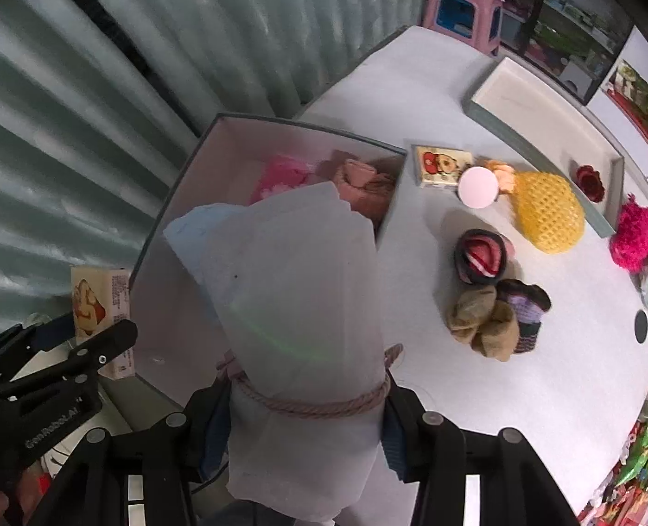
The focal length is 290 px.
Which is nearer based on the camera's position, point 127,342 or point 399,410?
point 399,410

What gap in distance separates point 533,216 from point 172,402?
40.9cm

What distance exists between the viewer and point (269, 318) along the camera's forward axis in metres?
0.081

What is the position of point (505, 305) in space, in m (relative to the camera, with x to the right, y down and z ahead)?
(0.173, 0.035, 0.229)

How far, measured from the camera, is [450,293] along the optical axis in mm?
292

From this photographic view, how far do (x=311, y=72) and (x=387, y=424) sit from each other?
1.092m

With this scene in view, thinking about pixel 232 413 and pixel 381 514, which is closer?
pixel 232 413

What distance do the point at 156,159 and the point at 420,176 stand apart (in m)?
0.662

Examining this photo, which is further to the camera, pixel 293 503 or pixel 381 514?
pixel 381 514

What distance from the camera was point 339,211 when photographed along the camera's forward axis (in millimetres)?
85

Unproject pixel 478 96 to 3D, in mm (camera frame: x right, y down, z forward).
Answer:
(224, -246, 317)

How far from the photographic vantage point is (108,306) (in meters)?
0.137

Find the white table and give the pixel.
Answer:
(565, 361)

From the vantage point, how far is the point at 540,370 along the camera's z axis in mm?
253

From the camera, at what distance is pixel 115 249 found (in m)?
0.728

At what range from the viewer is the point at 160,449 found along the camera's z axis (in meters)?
0.055

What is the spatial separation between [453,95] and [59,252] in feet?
3.028

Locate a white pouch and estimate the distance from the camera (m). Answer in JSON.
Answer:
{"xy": [296, 301], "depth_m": 0.080}

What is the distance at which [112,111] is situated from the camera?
0.442m
